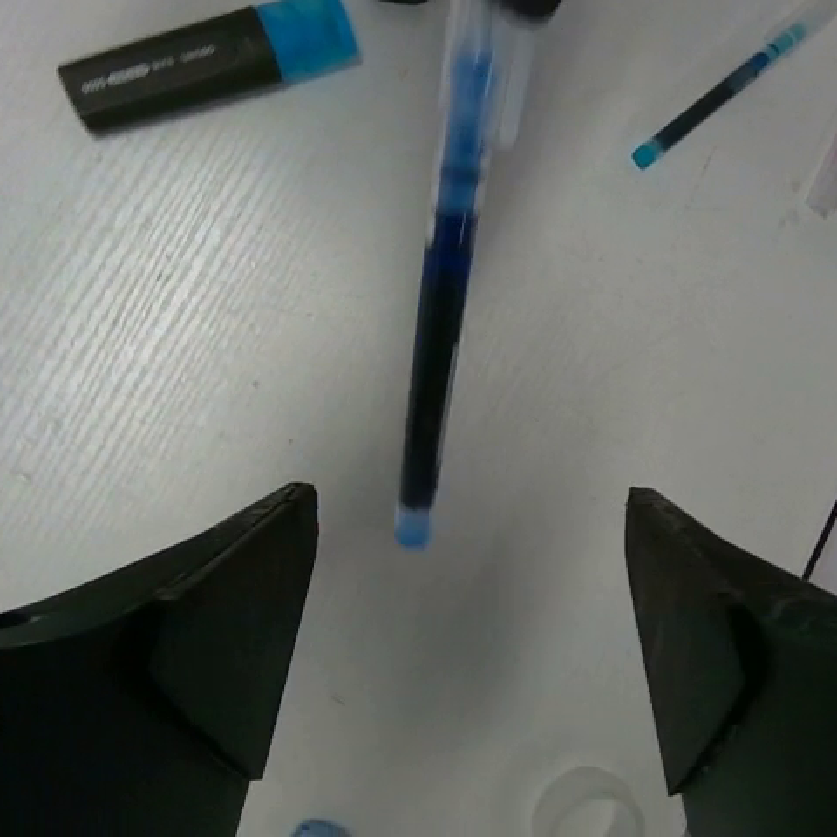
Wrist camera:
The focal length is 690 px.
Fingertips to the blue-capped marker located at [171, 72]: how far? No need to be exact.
Approximately 20 cm.

